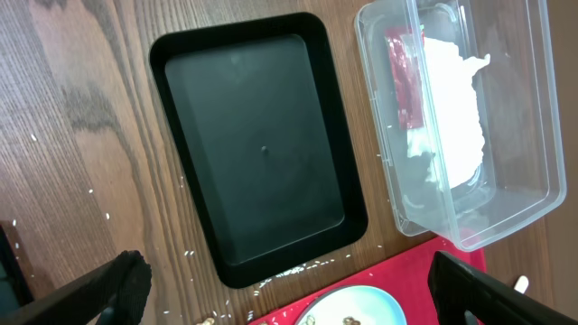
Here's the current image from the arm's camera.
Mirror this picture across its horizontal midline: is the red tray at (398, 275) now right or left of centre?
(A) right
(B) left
A
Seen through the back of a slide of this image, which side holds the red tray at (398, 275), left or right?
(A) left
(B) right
A
